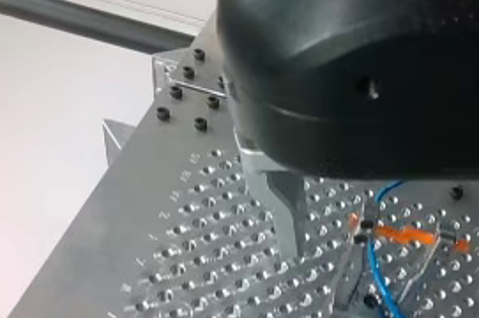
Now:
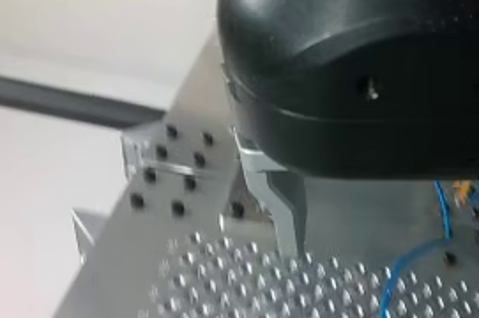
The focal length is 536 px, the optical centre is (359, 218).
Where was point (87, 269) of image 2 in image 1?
[113, 173]
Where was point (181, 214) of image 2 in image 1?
[204, 129]
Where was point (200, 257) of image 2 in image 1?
[219, 169]
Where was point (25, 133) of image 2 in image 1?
[60, 47]
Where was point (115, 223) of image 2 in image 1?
[142, 134]
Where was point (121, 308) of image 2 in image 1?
[144, 208]
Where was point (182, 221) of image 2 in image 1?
[205, 135]
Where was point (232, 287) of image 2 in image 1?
[248, 200]
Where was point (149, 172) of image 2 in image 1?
[176, 88]
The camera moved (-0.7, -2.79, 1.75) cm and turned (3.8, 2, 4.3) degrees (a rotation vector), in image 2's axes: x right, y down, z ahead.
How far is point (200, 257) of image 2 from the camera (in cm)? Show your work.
Same point in image 1: (219, 169)
Lens distortion: small
With the camera's turn undone = (219, 169) rotated by (-3.8, -2, -4.3) degrees = (197, 216)
Disparity in y = 216 - 257 = -41 px
Pixels from centre = 216 - 218 = -2 px
Depth = (focal length × move down - pixels from centre × move ahead) / disparity = (536 × (-2.79) - (-2) × 1.75) / (-41) = (-1495.44 - (-3.5)) / (-41) = -1491.94 / (-41) = 36.4 cm
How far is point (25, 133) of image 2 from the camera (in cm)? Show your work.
Same point in image 1: (60, 47)
Lens distortion: small
With the camera's turn undone = (60, 47) rotated by (-3.8, -2, -4.3) degrees = (30, 106)
Disparity in y = 106 - 133 = -27 px
Pixels from centre = 106 - 218 = -112 px
Depth = (focal length × move down - pixels from centre × move ahead) / disparity = (536 × (-2.79) - (-112) × 1.75) / (-27) = (-1495.44 - (-196)) / (-27) = -1299.44 / (-27) = 48.1 cm
